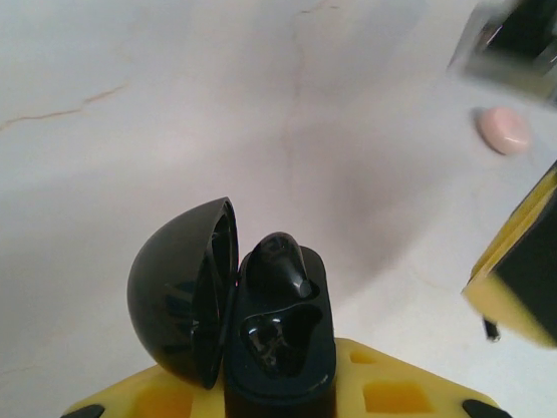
(1) the spot at pixel (x=121, y=154) further from lens than the spot at pixel (x=89, y=372)
Yes or no?
Solution: yes
(2) the spot at pixel (x=20, y=336) further from lens than the spot at pixel (x=112, y=417)
Yes or no?
Solution: yes
(3) the spot at pixel (x=44, y=364) further from lens than the spot at pixel (x=269, y=185)
Yes or no?
Solution: no
(4) Measure the spot at pixel (x=269, y=185) to the spot at pixel (x=130, y=46), straight line.
Solution: approximately 0.123 m
(5) Find the distance between the spot at pixel (x=130, y=46) and the camera.
Solution: approximately 0.245 m
